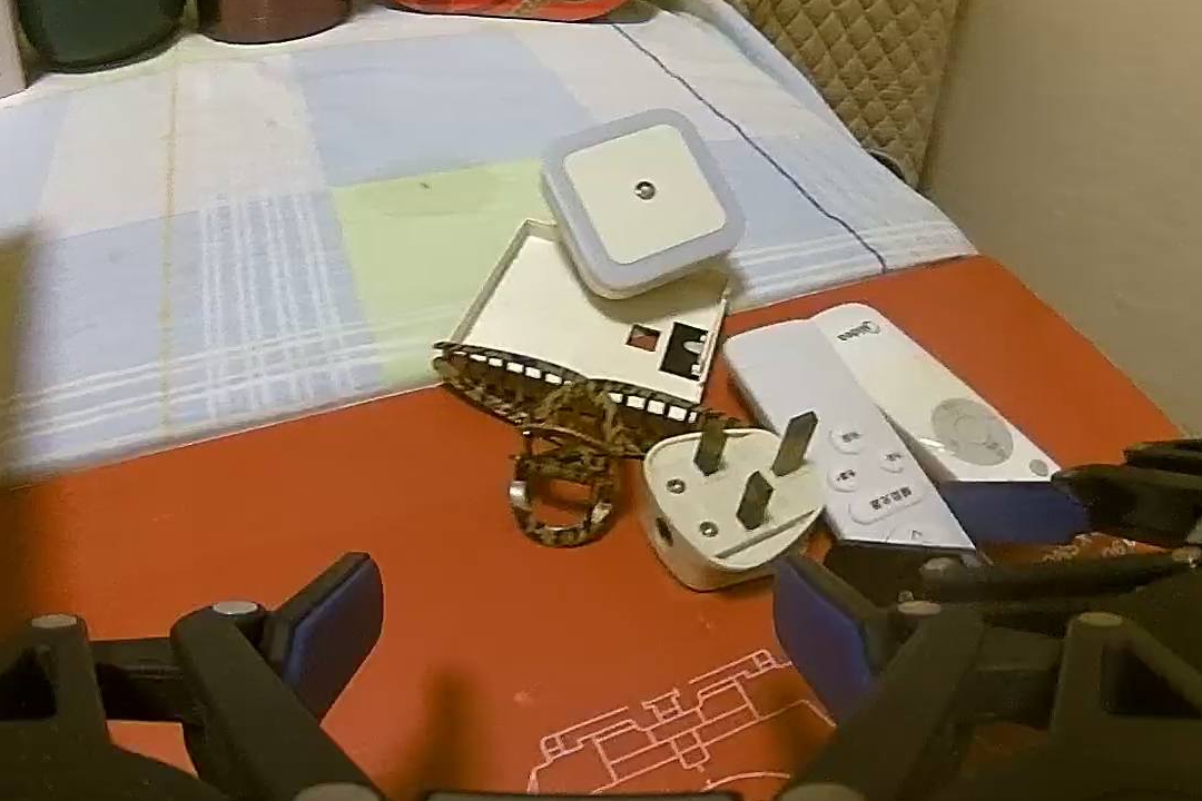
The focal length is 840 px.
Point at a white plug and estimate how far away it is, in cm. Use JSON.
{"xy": [735, 494], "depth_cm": 23.0}
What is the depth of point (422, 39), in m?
0.496
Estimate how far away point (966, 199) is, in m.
0.918
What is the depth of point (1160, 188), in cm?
68.0
